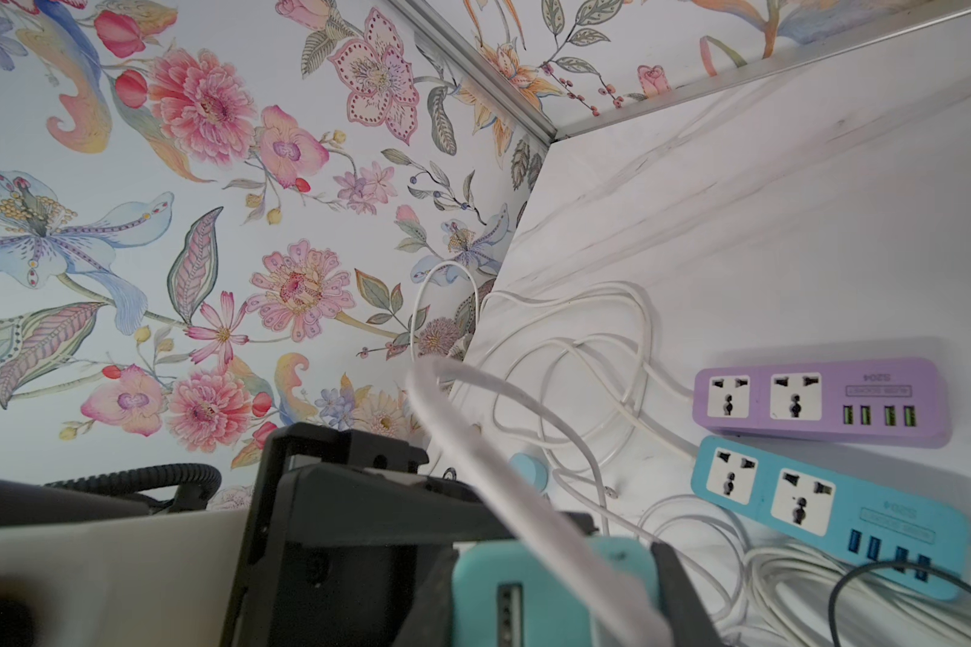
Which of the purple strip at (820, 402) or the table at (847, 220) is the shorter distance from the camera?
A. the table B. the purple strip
B. the purple strip
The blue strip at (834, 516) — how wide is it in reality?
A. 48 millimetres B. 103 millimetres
A. 48 millimetres
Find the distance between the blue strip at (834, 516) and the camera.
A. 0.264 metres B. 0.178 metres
A. 0.264 metres
